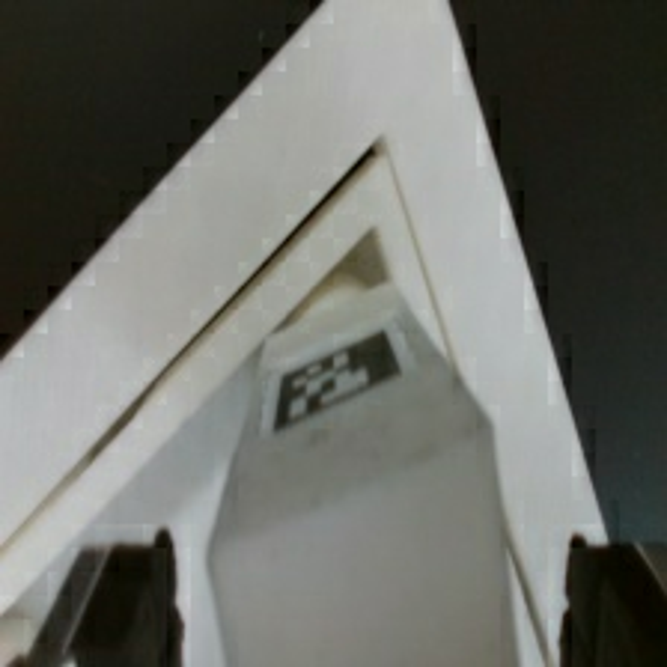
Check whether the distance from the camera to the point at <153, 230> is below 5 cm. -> No
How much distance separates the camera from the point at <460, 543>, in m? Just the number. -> 0.052
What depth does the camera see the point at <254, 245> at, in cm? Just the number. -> 10.6
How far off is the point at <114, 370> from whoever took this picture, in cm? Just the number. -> 10.7
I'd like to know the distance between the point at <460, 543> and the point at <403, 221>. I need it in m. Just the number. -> 0.061
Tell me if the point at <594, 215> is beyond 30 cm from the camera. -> No
